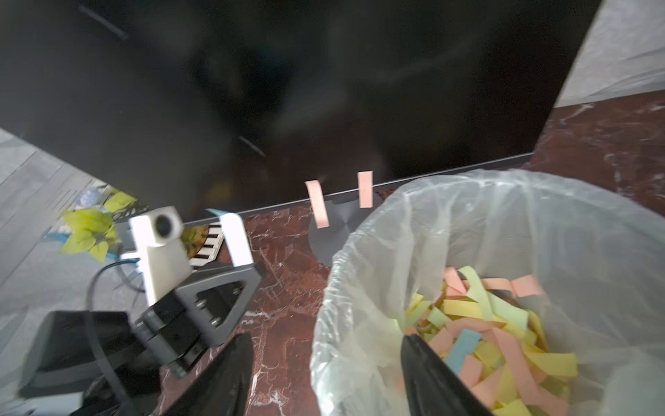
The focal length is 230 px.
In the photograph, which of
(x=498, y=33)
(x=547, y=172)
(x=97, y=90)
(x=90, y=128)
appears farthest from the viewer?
(x=547, y=172)

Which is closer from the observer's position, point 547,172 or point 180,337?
point 180,337

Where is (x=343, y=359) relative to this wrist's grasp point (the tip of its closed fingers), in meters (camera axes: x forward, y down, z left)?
(0.088, 0.059, -0.014)

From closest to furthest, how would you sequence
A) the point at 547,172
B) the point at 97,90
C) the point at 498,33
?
the point at 498,33
the point at 97,90
the point at 547,172

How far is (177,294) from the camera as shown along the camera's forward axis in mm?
214

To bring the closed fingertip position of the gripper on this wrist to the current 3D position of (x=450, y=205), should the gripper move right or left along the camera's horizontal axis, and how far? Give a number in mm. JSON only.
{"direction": "right", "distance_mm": 116}

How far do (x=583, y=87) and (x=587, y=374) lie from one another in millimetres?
537

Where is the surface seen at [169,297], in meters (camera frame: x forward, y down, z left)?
(0.210, 0.074, 0.140)

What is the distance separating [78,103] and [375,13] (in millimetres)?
321

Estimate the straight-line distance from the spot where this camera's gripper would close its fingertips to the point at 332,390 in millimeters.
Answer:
96

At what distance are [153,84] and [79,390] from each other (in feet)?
0.93

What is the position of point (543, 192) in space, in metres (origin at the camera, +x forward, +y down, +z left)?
(0.175, -0.012, -0.165)

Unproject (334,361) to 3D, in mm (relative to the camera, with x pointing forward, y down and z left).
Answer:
(178, 108, -7)

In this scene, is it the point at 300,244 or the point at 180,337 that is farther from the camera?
the point at 300,244

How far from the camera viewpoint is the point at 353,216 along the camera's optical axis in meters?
0.55

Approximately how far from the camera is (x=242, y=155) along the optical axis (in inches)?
12.38

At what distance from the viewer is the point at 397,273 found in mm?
251

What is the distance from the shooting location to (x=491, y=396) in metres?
0.27

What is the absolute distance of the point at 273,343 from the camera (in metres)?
0.49

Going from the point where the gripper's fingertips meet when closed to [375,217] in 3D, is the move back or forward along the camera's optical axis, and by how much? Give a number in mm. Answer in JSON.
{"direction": "forward", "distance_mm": 128}

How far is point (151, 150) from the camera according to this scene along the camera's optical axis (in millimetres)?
314

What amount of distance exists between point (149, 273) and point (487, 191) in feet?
1.02

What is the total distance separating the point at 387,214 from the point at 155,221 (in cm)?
21.9

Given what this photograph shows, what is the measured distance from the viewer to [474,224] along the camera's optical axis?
22.7 centimetres

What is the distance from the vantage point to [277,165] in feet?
1.08

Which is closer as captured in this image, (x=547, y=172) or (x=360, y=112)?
(x=360, y=112)

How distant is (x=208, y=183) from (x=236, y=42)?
0.22 m
